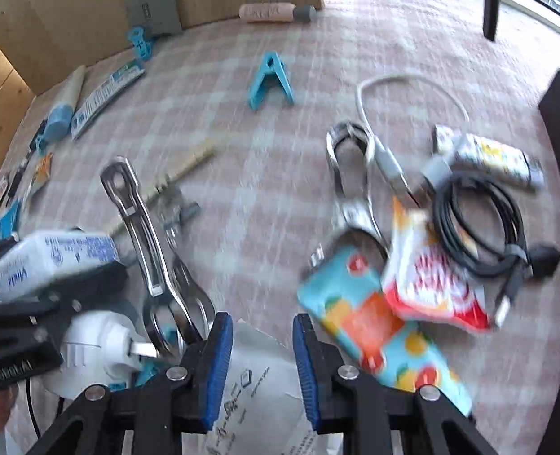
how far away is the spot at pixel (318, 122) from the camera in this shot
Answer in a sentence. It's roughly 17.7 cm from the lens.
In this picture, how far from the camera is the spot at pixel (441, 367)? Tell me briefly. 10.2 cm or so.
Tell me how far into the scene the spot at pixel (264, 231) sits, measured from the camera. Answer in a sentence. Its depth is about 16.1 cm.
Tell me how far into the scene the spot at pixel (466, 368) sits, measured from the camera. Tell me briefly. Somewhere near 10.8 cm.
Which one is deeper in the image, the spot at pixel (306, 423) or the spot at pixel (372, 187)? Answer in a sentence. The spot at pixel (372, 187) is deeper.
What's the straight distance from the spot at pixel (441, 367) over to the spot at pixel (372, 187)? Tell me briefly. Best guess: 10.5 cm.
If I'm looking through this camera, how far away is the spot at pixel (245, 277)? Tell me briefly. Roughly 15.5 cm from the viewpoint.
